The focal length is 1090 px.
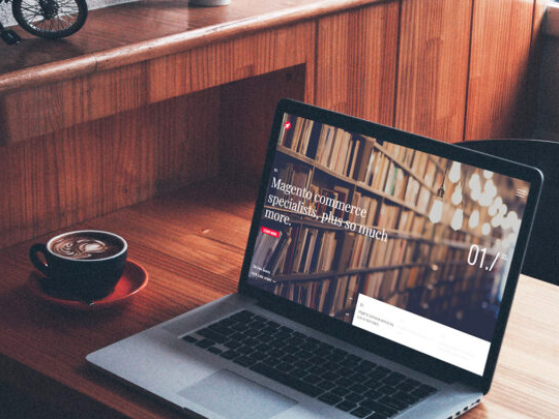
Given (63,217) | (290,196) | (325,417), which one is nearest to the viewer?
(325,417)

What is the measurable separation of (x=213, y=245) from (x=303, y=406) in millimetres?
484

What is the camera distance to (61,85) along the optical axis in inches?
53.3

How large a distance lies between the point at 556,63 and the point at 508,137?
6.9 inches

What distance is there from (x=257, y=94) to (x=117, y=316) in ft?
1.84

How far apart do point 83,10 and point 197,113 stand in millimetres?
444

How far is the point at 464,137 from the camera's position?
2.11m

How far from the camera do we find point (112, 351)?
1.30 m

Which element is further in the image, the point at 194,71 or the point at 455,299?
the point at 194,71

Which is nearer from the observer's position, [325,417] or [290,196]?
[325,417]

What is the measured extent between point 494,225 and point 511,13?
3.17 feet

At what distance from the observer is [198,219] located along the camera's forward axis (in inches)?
69.0

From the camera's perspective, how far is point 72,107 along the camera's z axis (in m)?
1.38

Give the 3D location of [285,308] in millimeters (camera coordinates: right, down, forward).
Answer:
(7, 128, 1410)

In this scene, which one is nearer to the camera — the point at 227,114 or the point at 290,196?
the point at 290,196

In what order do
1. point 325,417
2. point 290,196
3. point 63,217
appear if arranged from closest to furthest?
point 325,417, point 290,196, point 63,217

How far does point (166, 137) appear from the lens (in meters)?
1.82

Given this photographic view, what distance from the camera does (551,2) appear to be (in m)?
2.28

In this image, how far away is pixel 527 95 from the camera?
227cm

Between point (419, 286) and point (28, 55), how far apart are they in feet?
1.86

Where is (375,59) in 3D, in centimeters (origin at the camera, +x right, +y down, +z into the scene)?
(16, -25, 185)

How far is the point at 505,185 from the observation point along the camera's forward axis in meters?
1.26

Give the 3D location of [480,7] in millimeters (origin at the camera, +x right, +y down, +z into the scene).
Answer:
(365, -367, 2033)
